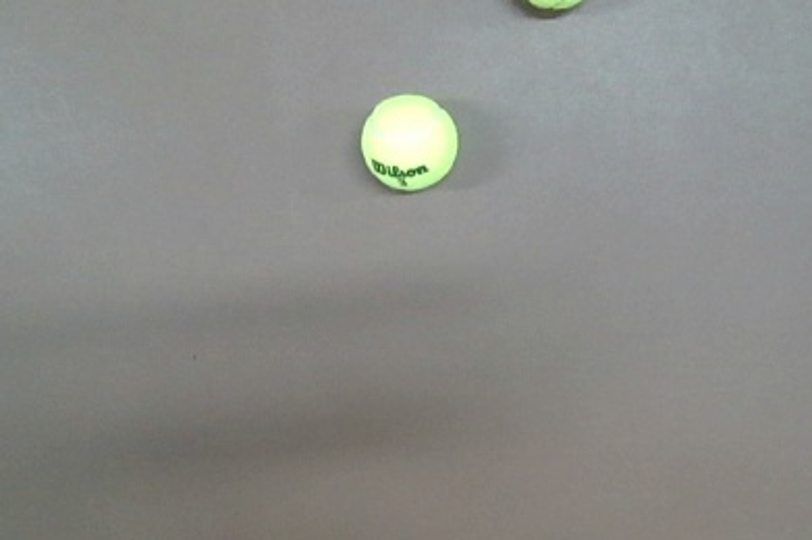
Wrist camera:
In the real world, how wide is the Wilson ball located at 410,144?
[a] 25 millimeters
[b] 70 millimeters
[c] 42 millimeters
b
